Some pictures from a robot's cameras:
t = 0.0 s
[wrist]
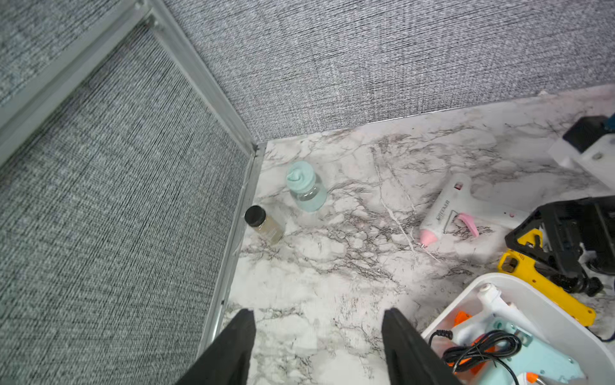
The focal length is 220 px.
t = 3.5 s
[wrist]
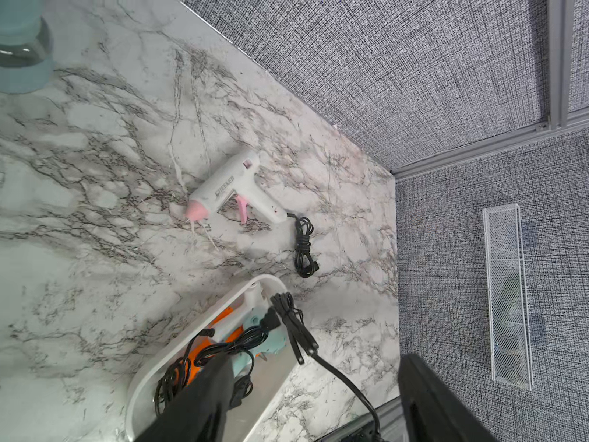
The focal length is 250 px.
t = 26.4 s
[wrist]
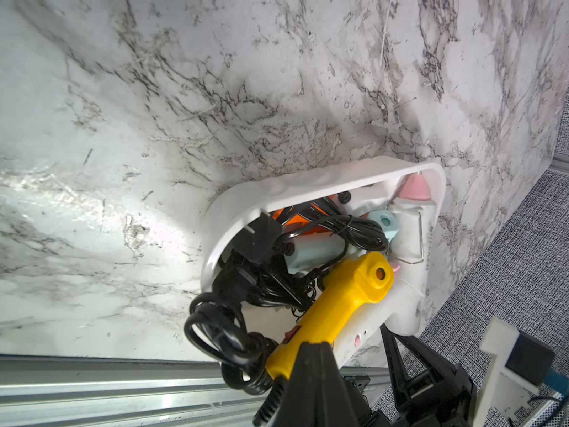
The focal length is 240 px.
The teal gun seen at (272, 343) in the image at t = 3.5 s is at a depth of 39.2 centimeters.
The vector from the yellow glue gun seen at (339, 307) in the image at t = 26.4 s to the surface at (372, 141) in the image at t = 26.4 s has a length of 16.0 centimeters.
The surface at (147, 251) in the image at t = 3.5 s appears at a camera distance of 34.6 centimeters.
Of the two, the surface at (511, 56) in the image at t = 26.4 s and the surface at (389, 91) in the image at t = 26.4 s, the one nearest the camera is the surface at (389, 91) in the image at t = 26.4 s.
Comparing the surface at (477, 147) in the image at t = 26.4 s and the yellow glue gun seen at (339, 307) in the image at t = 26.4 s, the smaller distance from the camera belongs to the yellow glue gun seen at (339, 307) in the image at t = 26.4 s.
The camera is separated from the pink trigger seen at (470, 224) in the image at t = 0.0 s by 39.3 centimeters.
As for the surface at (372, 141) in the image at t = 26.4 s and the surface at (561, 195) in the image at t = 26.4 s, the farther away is the surface at (561, 195) in the image at t = 26.4 s.
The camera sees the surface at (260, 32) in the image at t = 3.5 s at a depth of 50.0 centimeters.
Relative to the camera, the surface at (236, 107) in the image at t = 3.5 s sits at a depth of 47.2 centimeters.
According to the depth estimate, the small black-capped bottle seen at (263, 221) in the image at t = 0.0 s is 44.3 centimeters from the camera.
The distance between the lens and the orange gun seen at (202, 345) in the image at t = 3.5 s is 33.1 centimeters.
